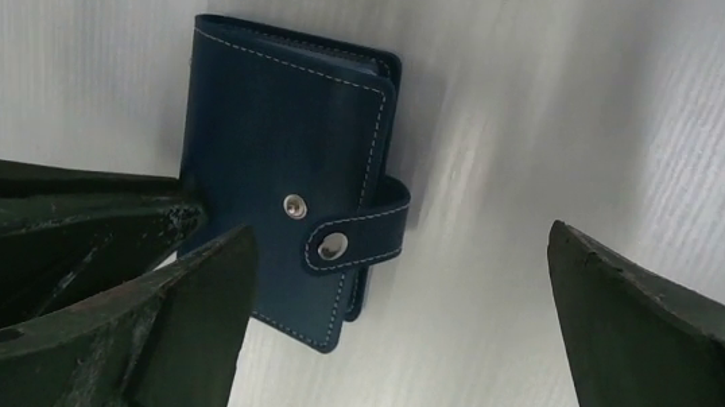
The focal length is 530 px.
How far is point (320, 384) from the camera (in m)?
0.225
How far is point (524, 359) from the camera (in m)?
0.194
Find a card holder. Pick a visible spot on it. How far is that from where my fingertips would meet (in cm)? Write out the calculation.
Where the fingertips would meet: at (404, 236), depth ≈ 14.9 cm
Card holder: at (290, 109), depth ≈ 17.1 cm
Ahead = object depth − fingertip depth = 17.1 − 14.9 = 2.2 cm
Right of the fingertips ≈ -3.8 cm
Down from the fingertips ≈ -3.8 cm
Straight-line distance = √(ahead² + right² + down²) = √(2.2² + (-3.8)² + (-3.8)²) = 5.8 cm
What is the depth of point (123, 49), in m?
0.206
